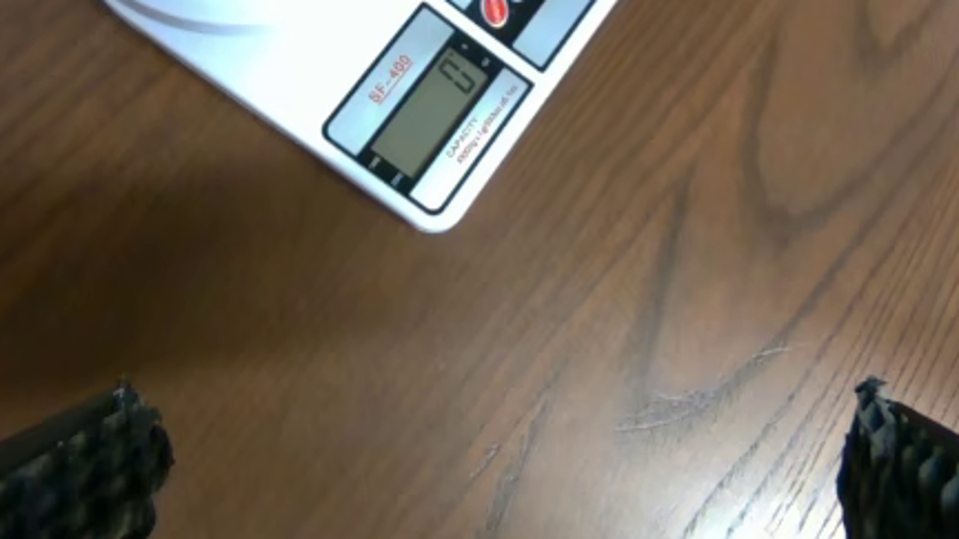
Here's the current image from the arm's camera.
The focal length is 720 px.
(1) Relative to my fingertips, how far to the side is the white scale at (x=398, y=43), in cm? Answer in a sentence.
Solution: Laterally, the white scale at (x=398, y=43) lies away from the gripper tips by 4.3 cm to the left.
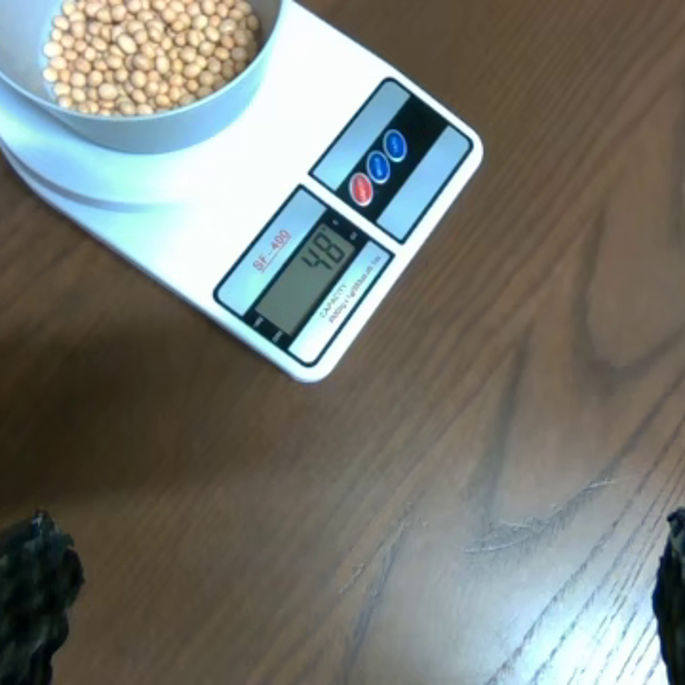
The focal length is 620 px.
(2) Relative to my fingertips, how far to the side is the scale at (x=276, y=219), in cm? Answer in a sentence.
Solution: Laterally, the scale at (x=276, y=219) lies away from the gripper tips by 4.3 cm to the left.
